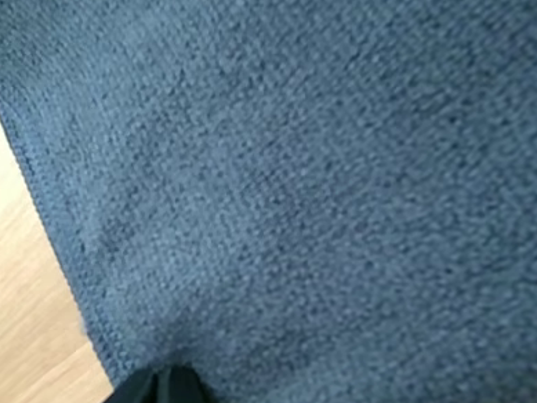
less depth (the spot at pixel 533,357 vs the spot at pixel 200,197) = The spot at pixel 533,357
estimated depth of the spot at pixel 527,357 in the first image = 7.8 centimeters
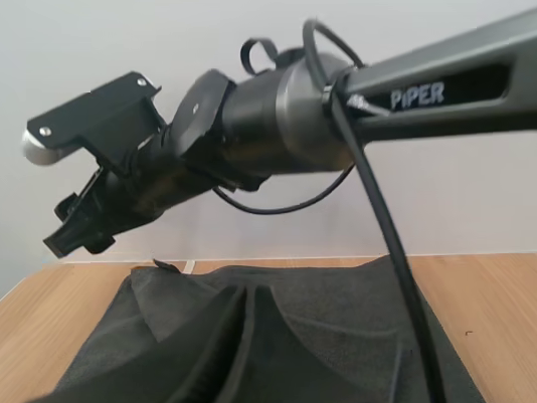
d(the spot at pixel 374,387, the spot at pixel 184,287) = 24.1 centimeters
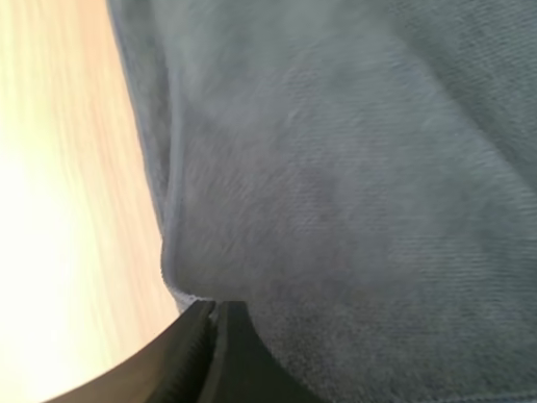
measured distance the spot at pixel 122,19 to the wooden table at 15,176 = 9.3 centimeters
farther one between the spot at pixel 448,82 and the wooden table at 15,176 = The wooden table at 15,176
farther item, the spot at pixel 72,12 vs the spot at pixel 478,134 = The spot at pixel 72,12
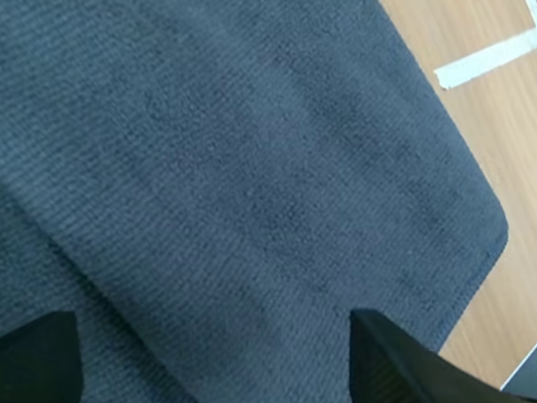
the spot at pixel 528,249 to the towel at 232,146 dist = 18.6 centimeters
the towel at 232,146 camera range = 16.0 centimeters
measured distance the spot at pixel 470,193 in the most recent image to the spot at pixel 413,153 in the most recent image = 3.4 centimeters
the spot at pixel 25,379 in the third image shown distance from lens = 19.4 centimeters
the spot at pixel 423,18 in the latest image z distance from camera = 24.6 centimeters
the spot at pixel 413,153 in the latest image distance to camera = 20.0 centimeters
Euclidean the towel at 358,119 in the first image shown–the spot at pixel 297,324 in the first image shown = 3.7 centimeters
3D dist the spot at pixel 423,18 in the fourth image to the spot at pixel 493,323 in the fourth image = 15.5 centimeters
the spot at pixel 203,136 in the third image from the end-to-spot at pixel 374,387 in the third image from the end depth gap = 9.7 centimeters
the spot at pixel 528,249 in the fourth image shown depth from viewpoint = 26.1 centimeters
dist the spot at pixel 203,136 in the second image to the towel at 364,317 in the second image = 27.9 centimeters
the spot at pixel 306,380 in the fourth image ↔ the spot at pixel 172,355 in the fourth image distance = 4.5 centimeters
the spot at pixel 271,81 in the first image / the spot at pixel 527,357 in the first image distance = 6.2 centimeters
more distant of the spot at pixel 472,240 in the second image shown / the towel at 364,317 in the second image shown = The spot at pixel 472,240 in the second image shown
